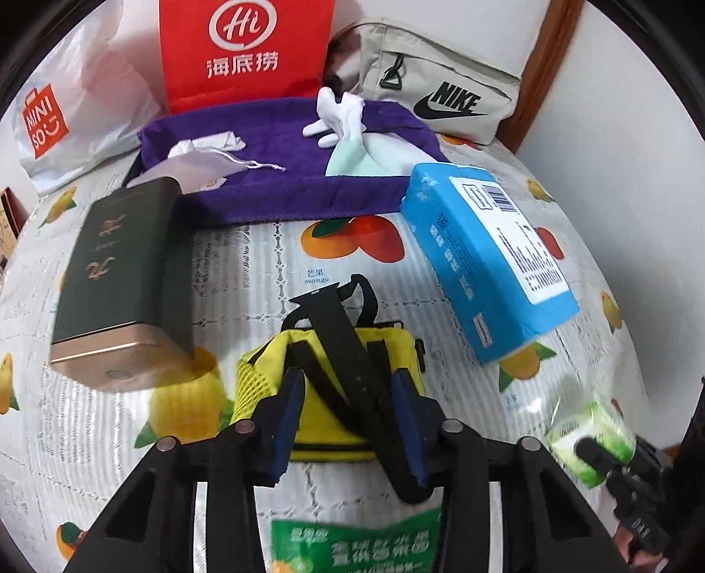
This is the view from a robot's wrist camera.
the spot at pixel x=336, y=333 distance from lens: 14.6 centimetres
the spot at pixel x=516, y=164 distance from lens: 40.2 centimetres
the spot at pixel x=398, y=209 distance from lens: 23.3 centimetres
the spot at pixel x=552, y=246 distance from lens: 27.4 centimetres
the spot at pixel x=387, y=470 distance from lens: 11.6 centimetres
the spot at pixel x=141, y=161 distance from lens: 19.1 centimetres
